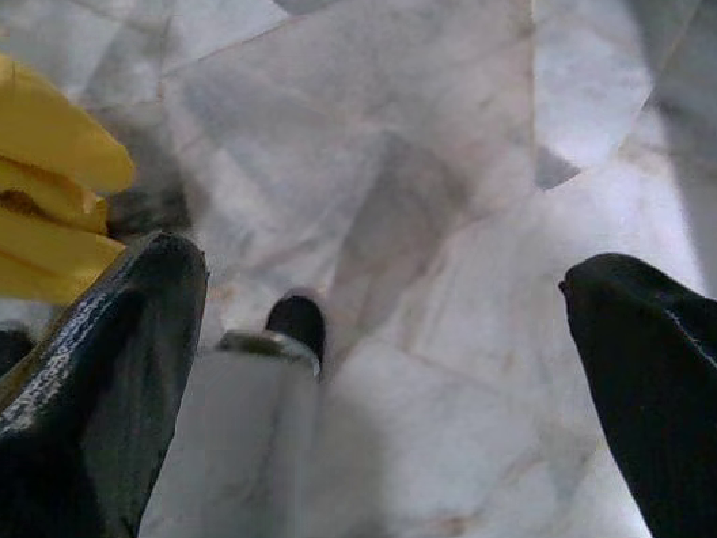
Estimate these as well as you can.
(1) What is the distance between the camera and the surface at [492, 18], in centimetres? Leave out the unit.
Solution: 66.6
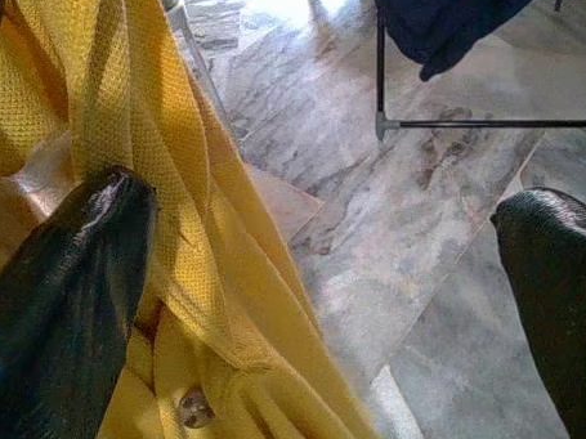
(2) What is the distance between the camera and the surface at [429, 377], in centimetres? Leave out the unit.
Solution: 87.6
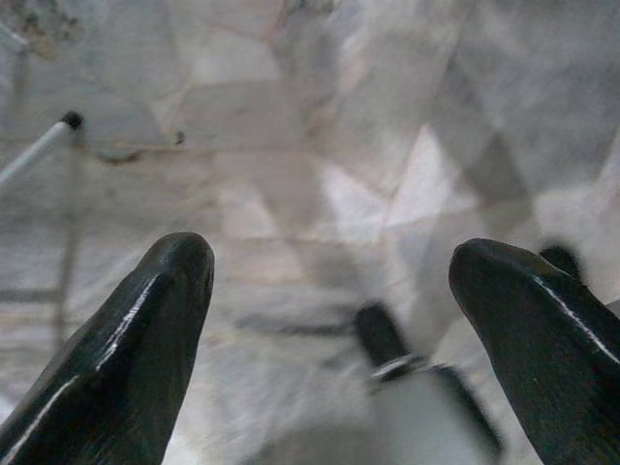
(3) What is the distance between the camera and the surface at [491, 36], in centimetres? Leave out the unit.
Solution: 68.0
